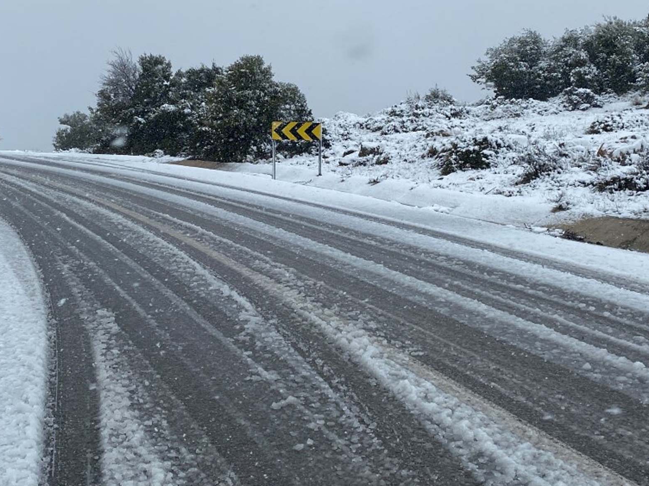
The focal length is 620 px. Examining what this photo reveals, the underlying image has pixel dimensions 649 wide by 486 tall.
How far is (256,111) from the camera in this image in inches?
895

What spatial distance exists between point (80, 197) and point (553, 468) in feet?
36.4

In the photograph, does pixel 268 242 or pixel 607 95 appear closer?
pixel 268 242

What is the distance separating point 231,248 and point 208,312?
2.48 metres

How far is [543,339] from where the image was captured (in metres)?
4.71

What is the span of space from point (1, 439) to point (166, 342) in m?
1.50

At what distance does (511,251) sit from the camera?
7.85m

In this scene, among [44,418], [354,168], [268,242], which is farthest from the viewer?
[354,168]

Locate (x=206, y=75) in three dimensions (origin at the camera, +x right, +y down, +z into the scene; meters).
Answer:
(-5.93, -8.39, 30.19)

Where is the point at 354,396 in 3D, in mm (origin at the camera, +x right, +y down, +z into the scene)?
(166, 872, 3701)

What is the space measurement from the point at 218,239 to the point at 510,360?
4794mm

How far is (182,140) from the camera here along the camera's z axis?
27953 mm

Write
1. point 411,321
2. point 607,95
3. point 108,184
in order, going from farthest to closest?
point 607,95 → point 108,184 → point 411,321

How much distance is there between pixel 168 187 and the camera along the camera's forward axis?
14.3 m

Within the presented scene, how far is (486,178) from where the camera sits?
14618 millimetres

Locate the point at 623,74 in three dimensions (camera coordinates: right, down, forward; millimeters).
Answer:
(13924, -7956, 28858)

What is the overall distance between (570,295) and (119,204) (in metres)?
8.24

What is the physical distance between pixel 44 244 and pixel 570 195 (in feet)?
28.4

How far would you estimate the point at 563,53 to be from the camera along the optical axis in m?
30.7

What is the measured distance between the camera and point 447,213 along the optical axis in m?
11.4

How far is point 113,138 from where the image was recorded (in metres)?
31.6

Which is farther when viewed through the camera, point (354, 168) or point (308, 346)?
point (354, 168)

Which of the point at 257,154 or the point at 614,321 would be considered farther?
the point at 257,154
